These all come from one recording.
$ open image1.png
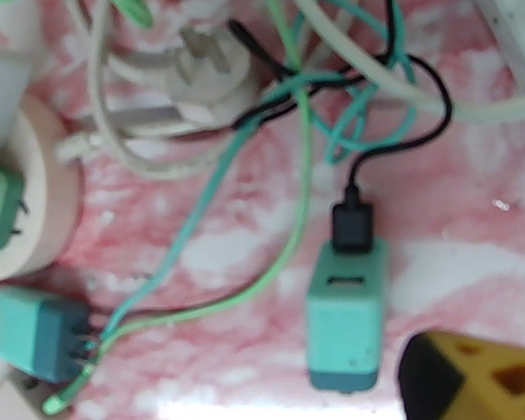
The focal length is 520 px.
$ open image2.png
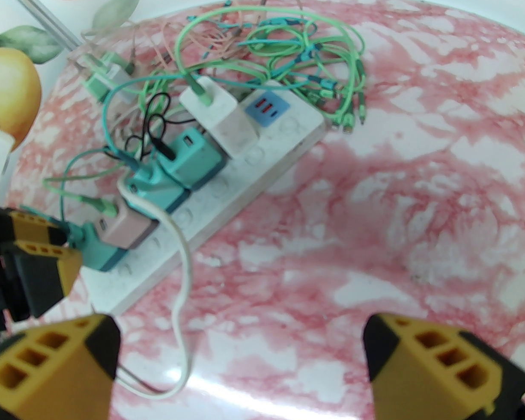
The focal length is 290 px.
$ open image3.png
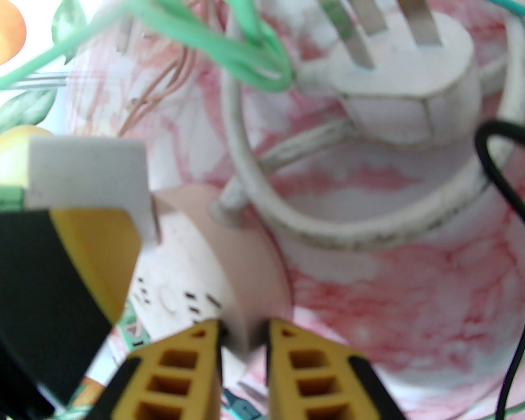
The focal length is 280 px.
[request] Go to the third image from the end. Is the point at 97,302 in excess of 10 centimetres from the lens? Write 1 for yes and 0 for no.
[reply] 1
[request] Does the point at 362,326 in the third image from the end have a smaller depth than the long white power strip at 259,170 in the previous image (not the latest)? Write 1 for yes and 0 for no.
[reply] 1
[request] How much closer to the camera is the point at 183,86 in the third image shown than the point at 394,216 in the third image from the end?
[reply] 6.9 centimetres
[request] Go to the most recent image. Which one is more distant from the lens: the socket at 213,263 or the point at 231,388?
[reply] the point at 231,388
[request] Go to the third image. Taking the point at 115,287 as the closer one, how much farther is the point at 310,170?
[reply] 2.4 centimetres
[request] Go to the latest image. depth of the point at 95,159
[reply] 8.6 centimetres
